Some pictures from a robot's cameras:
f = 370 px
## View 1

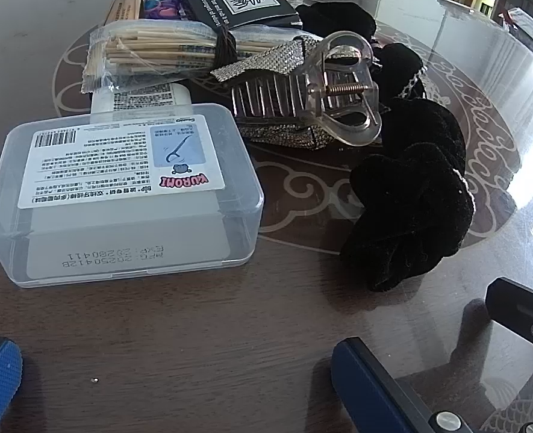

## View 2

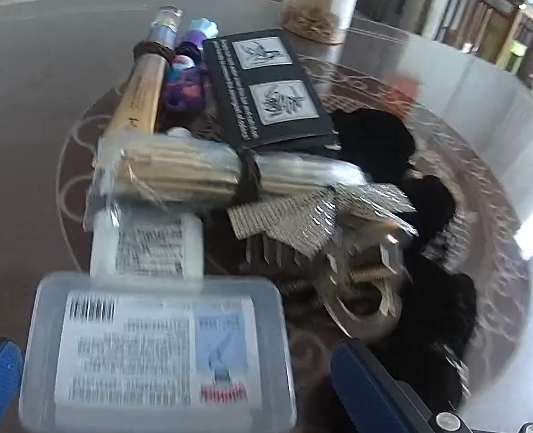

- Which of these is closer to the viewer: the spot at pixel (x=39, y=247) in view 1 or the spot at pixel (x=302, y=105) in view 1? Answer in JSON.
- {"value": "spot at pixel (x=39, y=247) in view 1"}
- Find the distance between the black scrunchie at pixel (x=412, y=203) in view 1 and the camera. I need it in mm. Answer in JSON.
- {"value_mm": 131}
